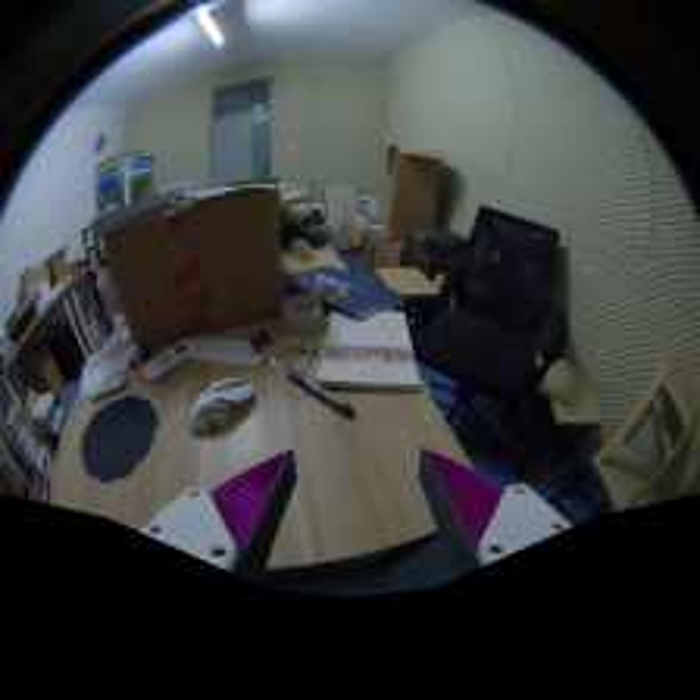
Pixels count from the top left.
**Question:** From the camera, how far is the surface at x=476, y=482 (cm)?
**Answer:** 10.6 centimetres

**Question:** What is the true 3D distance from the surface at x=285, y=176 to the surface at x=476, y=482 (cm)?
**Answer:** 400.7 centimetres

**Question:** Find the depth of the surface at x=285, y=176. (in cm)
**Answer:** 314.2 centimetres

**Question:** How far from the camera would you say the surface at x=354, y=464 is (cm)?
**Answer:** 34.8 centimetres

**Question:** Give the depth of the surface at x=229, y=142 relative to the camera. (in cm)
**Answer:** 262.9 centimetres

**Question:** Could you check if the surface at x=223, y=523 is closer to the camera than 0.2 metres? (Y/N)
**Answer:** Y

